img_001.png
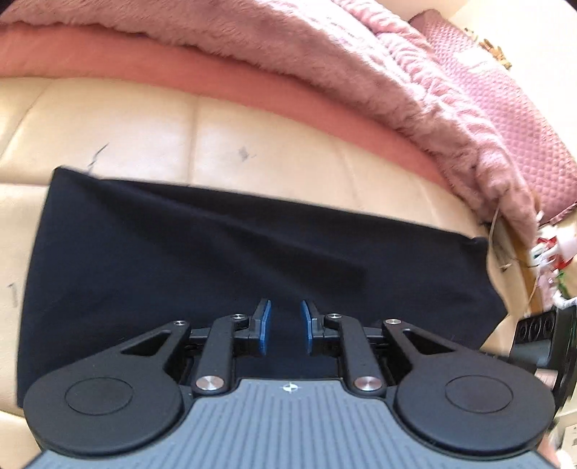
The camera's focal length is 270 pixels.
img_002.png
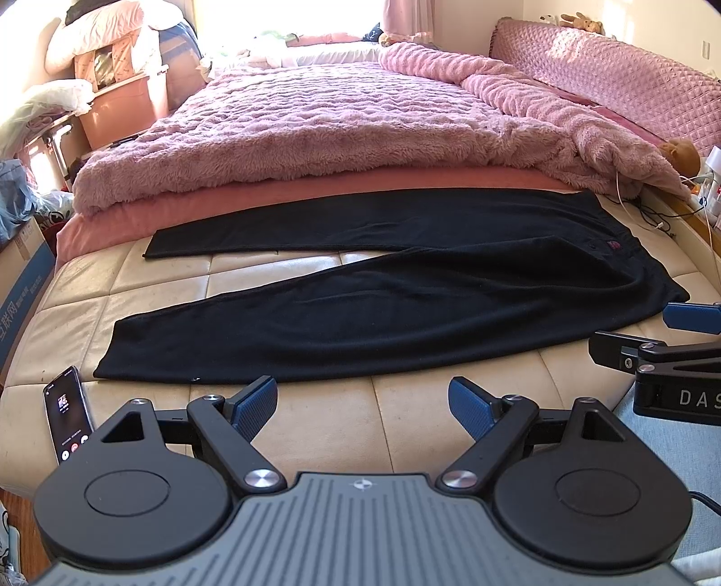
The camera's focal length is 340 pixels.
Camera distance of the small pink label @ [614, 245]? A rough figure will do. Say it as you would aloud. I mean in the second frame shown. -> Eighteen inches
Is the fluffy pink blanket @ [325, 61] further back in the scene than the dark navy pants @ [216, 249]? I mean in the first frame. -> Yep
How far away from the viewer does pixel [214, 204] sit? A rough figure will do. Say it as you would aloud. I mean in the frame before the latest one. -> Eight inches
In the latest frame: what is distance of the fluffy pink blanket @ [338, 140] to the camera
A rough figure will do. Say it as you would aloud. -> Twenty-two inches
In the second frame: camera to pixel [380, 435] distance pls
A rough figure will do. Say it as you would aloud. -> Eleven inches
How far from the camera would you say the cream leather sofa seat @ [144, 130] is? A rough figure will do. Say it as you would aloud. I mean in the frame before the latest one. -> Eight inches
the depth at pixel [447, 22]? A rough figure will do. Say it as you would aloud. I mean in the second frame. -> Sixty-six inches
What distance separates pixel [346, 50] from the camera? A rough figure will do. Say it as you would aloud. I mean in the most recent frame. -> Seventy inches
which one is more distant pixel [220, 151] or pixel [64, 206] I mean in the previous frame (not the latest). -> Pixel [220, 151]
